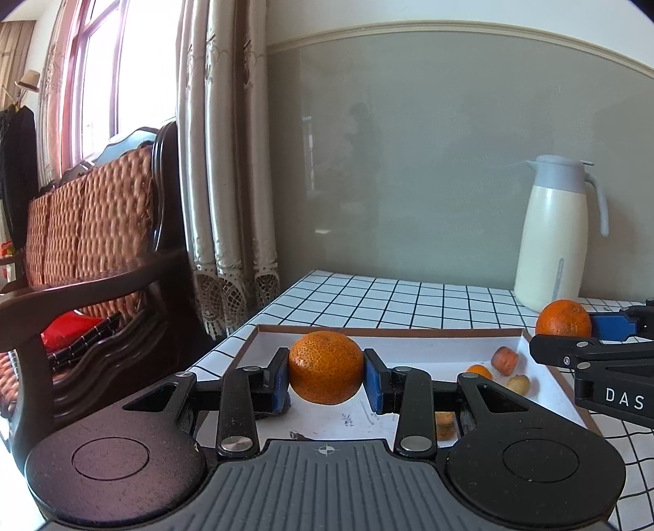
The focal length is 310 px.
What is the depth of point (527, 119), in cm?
44.6
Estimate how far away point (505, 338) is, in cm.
32.1
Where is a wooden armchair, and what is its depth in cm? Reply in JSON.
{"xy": [102, 245], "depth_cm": 73.6}
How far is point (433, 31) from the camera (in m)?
0.45
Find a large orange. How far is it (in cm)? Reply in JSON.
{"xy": [323, 362], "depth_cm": 12.9}
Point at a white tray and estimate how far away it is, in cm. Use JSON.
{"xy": [388, 334], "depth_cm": 34.3}
